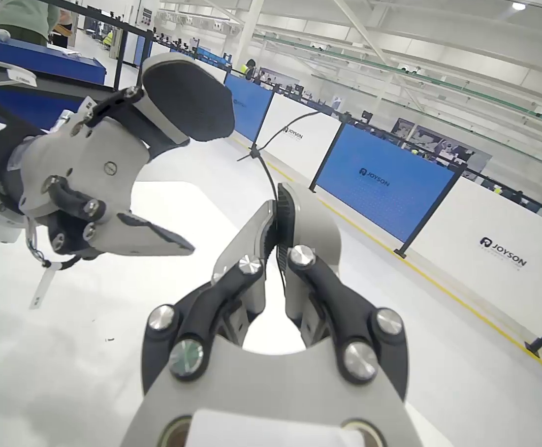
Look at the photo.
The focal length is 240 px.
From where the camera stands, is pixel (x=409, y=72) or pixel (x=280, y=58) closer?
=> Pixel (x=409, y=72)
Compute the depth of pixel (x=442, y=196) in camera coordinates.
=> Roughly 2.51 m
Hey, which is nearer the camera, pixel (x=165, y=8) or pixel (x=183, y=314)?
=> Pixel (x=183, y=314)
Report the depth value at pixel (x=111, y=99).
=> Roughly 0.13 m
Could you estimate how far pixel (x=494, y=303) is from the camera?
=> Roughly 2.33 m
